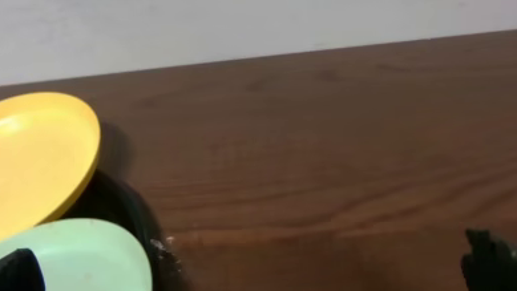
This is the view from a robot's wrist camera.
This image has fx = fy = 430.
### Would a gripper starting at the right edge of the image have more or less risk of hitting the mint plate near [80, 273] than one at the left edge?
Less.

### Trimming one side off the image so that the mint plate near [80, 273] stays in, which side goes, the right or left?
Right.

